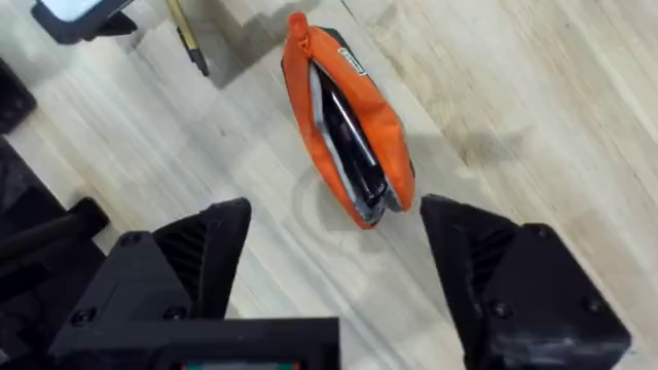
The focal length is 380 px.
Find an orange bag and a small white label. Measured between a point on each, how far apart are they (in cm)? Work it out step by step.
Orange bag: at (351, 126), depth ≈ 41.1 cm
Small white label: at (343, 50), depth ≈ 40.4 cm
Gap in the image plane ≈ 8.1 cm
Depth gap = 41.1 - 40.4 = 0.7 cm
Straight-line distance = sqrt(gap in the image plane^2 + depth gap^2) = sqrt(8.1^2 + 0.7^2) = 8.1 cm
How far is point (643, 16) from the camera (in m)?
0.41
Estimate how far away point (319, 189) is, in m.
0.47
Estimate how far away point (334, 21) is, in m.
0.44
